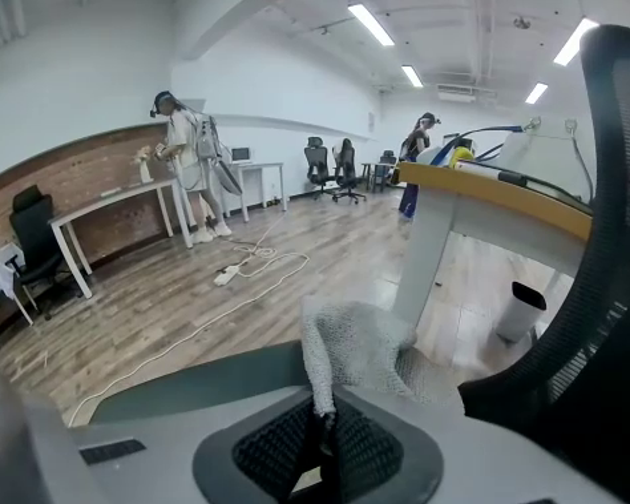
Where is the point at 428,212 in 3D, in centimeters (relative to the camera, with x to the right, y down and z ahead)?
(14.1, -5.4, 23.1)

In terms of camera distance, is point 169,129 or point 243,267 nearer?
point 243,267

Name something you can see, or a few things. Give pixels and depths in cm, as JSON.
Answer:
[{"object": "cloth", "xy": [356, 351], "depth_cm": 10.7}]

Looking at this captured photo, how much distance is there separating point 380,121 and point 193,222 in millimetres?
5462

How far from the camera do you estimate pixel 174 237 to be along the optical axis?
2337mm

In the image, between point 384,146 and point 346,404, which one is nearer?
point 346,404

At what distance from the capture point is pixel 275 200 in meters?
3.64

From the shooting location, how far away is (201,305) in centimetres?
114.3

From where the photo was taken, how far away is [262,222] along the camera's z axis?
2632mm

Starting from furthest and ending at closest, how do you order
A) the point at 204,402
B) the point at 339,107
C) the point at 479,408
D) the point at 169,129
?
the point at 339,107
the point at 169,129
the point at 479,408
the point at 204,402

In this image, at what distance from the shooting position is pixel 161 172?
2.10 meters

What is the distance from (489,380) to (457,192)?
0.21 m

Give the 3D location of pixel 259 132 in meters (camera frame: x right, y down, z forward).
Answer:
(-0.863, -1.891, 2.967)

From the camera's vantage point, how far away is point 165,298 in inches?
47.65

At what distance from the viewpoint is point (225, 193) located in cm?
282.0

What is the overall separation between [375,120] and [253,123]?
3.83 metres

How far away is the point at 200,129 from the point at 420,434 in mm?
2352

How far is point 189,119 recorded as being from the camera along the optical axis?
1.62 m
